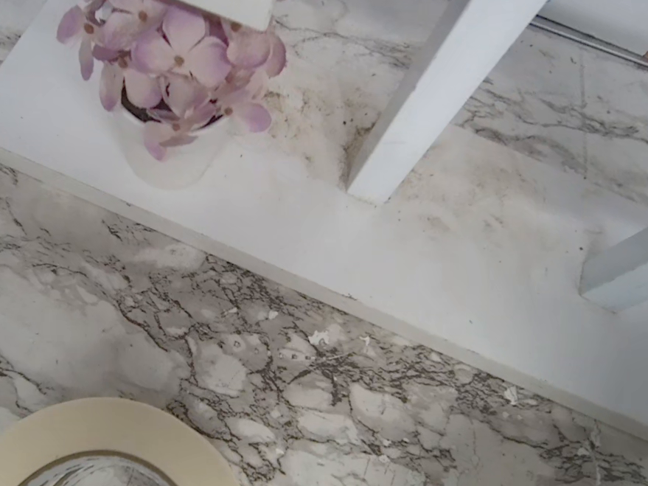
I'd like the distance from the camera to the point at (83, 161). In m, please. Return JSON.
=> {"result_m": 0.271}
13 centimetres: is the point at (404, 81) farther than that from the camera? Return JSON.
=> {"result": true}
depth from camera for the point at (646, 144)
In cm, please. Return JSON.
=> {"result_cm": 46.1}
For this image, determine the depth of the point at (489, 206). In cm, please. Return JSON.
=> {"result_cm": 35.8}
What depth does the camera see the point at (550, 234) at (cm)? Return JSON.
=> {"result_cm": 36.5}
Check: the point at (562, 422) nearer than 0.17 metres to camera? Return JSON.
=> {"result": false}
